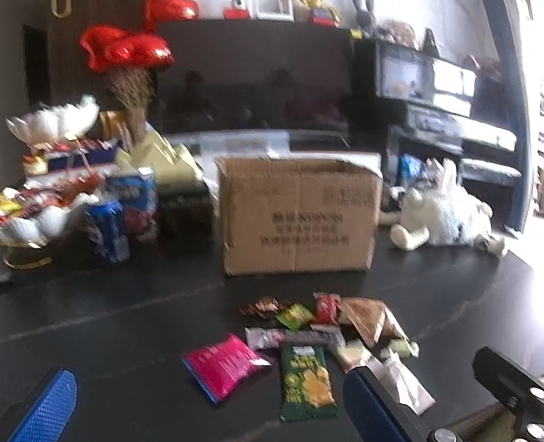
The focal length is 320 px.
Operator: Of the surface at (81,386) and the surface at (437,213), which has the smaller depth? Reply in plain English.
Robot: Looks like the surface at (81,386).
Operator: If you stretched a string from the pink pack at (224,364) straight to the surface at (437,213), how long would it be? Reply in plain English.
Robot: Best guess: 0.528 m.
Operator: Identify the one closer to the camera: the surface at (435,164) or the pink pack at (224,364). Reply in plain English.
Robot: The pink pack at (224,364) sits closer.
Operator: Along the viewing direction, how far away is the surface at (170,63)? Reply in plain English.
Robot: Looks like 1.623 m.
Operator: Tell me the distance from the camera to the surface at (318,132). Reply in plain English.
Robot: Approximately 2.001 m.
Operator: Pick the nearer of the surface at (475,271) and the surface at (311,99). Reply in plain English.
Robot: Closer: the surface at (475,271)
